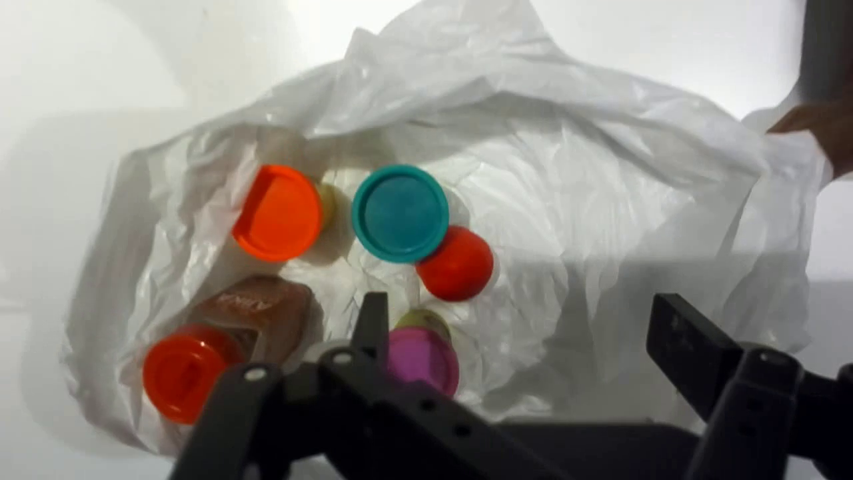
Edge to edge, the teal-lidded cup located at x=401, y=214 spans 5.0 cm.
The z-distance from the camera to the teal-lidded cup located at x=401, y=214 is 25.6 cm.
